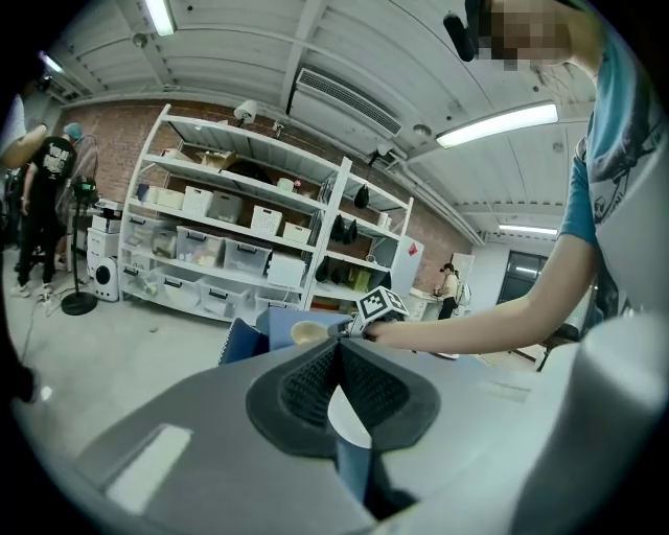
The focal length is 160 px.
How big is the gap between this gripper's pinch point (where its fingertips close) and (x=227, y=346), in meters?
0.28

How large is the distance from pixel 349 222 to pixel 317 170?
66.6cm

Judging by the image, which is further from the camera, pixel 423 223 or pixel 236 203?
pixel 423 223

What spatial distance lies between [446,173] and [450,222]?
135.9 cm

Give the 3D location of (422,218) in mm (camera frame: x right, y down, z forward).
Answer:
(1686, -872, 2813)

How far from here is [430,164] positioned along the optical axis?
2.08 meters

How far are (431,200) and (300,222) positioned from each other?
228.1 cm

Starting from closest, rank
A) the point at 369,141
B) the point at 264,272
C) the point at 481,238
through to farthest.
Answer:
1. the point at 264,272
2. the point at 369,141
3. the point at 481,238

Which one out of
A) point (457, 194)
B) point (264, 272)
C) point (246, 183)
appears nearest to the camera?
point (246, 183)

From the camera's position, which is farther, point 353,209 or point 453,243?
point 453,243

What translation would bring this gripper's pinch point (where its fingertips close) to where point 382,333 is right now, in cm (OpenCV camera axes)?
(7.8, 8.1, 16.8)

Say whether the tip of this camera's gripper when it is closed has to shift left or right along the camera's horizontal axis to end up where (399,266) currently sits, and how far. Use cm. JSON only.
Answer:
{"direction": "right", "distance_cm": 81.2}

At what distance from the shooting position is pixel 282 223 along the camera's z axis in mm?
1855

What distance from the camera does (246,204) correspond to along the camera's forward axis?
165.8 cm

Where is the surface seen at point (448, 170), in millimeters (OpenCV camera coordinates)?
(1809, -1495, 2014)

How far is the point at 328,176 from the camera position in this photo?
1.62 metres

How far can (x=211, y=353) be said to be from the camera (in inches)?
36.76

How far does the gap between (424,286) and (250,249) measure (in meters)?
3.37

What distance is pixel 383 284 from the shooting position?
72.00 inches

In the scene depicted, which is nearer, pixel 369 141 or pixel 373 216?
pixel 369 141

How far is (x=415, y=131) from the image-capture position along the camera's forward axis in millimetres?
1214

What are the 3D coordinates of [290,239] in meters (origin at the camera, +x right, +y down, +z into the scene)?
(-0.419, -0.212, 1.377)

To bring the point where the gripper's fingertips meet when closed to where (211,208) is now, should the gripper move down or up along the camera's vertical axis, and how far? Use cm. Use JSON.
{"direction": "up", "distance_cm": 50.8}

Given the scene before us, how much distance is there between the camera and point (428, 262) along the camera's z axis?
3.09 m

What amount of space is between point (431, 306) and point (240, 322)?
317.9 cm

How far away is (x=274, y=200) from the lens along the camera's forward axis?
1.65 m

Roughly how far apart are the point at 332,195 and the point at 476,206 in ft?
10.25
